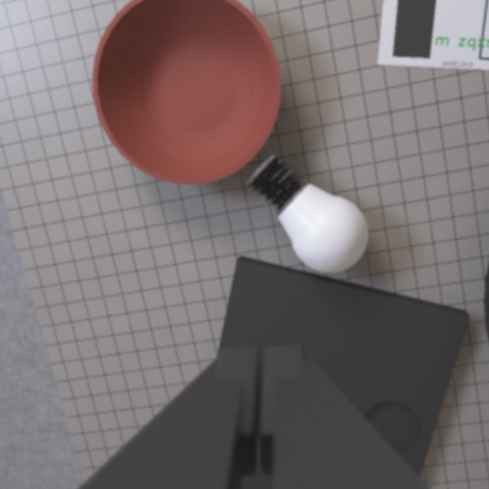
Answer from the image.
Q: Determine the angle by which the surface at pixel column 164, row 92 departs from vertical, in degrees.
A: 90 degrees
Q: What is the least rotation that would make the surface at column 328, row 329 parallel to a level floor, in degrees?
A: 0 degrees
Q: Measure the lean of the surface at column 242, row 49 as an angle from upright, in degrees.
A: 48 degrees
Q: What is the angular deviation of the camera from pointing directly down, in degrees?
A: 15 degrees
